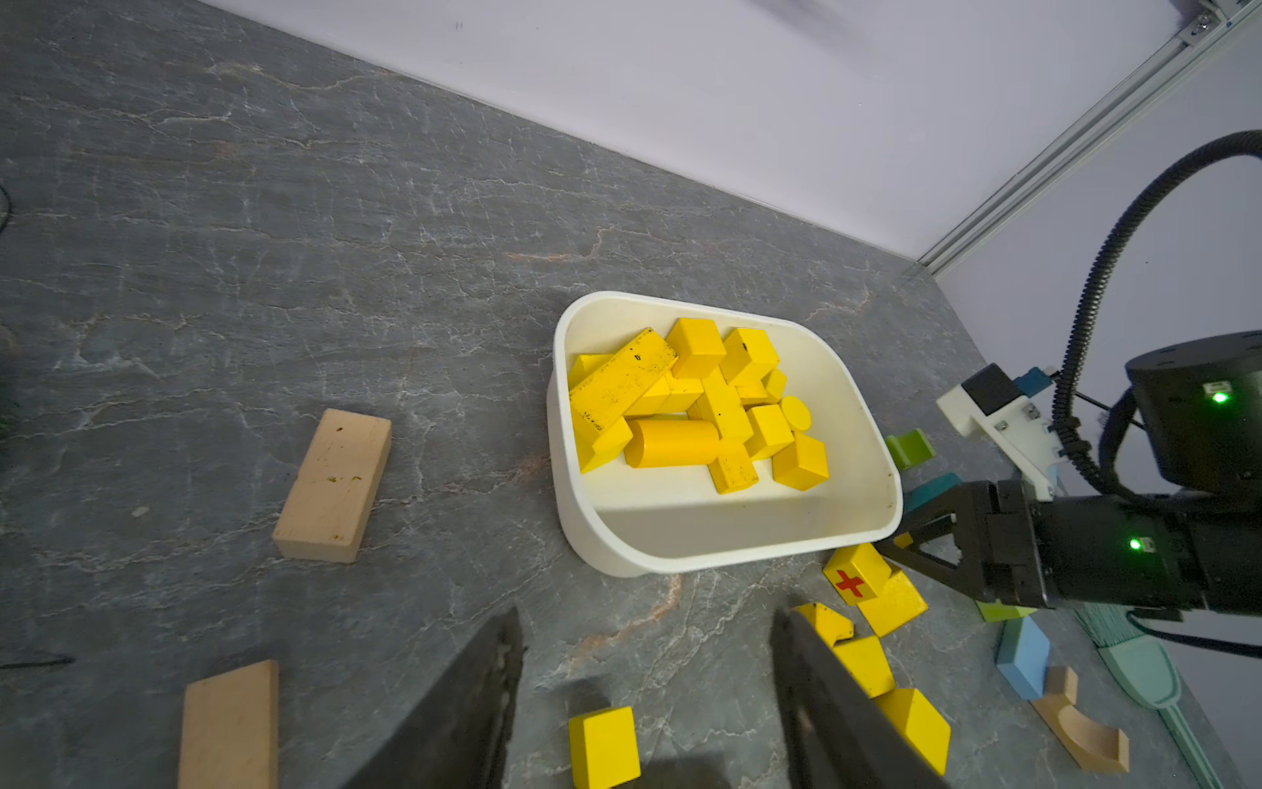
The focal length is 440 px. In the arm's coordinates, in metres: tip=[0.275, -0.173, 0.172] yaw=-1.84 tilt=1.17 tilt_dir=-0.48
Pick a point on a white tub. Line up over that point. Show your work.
White tub: at (641, 519)
Spot straight below the gripper: (490, 700)
Error right in the picture ≈ 0.077 m
Error up in the picture ≈ 0.094 m
Picture right, in the arm's axes = (cos(yaw), sin(yaw)) = (cos(-1.84), sin(-1.84)) = (-0.266, -0.964)
Picture up, in the arm's axes = (-sin(yaw), cos(yaw)) = (0.964, -0.266)
Move = error right × picture right + error up × picture up = 0.077 × (-0.266, -0.964) + 0.094 × (0.964, -0.266) = (0.070, -0.099) m
New position = tip + move = (0.275, -0.173) + (0.070, -0.099) = (0.345, -0.272) m
Distance to move = √(0.070² + (-0.099)²) = 0.121 m
Already lined up (within 0.02 m)? 0.121 ≥ 0.02, so no
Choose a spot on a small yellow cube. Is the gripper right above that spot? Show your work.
Small yellow cube: at (602, 746)
Spot straight below the gripper: (490, 700)
Error right in the picture ≈ 0.047 m
Error up in the picture ≈ -0.016 m
Picture right, in the arm's axes = (cos(yaw), sin(yaw)) = (cos(-1.84), sin(-1.84)) = (-0.266, -0.964)
Picture up, in the arm's axes = (-sin(yaw), cos(yaw)) = (0.964, -0.266)
Move = error right × picture right + error up × picture up = 0.047 × (-0.266, -0.964) + (-0.016) × (0.964, -0.266) = (-0.028, -0.041) m
New position = tip + move = (0.275, -0.173) + (-0.028, -0.041) = (0.247, -0.214) m
Distance to move = √((-0.028)² + (-0.041)²) = 0.050 m
Lined up (within 0.02 m)? 0.050 ≥ 0.02, so no
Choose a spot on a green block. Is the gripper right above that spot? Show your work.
Green block: at (909, 448)
Spot straight below the gripper: (490, 700)
Error right in the picture ≈ 0.343 m
Error up in the picture ≈ 0.194 m
Picture right, in the arm's axes = (cos(yaw), sin(yaw)) = (cos(-1.84), sin(-1.84)) = (-0.266, -0.964)
Picture up, in the arm's axes = (-sin(yaw), cos(yaw)) = (0.964, -0.266)
Move = error right × picture right + error up × picture up = 0.343 × (-0.266, -0.964) + 0.194 × (0.964, -0.266) = (0.096, -0.382) m
New position = tip + move = (0.275, -0.173) + (0.096, -0.382) = (0.371, -0.555) m
Distance to move = √(0.096² + (-0.382)²) = 0.394 m
Lined up (within 0.02 m)? 0.394 ≥ 0.02, so no
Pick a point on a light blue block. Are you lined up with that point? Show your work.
Light blue block: at (1023, 647)
Spot straight below the gripper: (490, 700)
Error right in the picture ≈ 0.411 m
Error up in the picture ≈ 0.043 m
Picture right, in the arm's axes = (cos(yaw), sin(yaw)) = (cos(-1.84), sin(-1.84)) = (-0.266, -0.964)
Picture up, in the arm's axes = (-sin(yaw), cos(yaw)) = (0.964, -0.266)
Move = error right × picture right + error up × picture up = 0.411 × (-0.266, -0.964) + 0.043 × (0.964, -0.266) = (-0.068, -0.408) m
New position = tip + move = (0.275, -0.173) + (-0.068, -0.408) = (0.207, -0.581) m
Distance to move = √((-0.068)² + (-0.408)²) = 0.414 m
Lined up (within 0.02 m)? 0.414 ≥ 0.02, so no
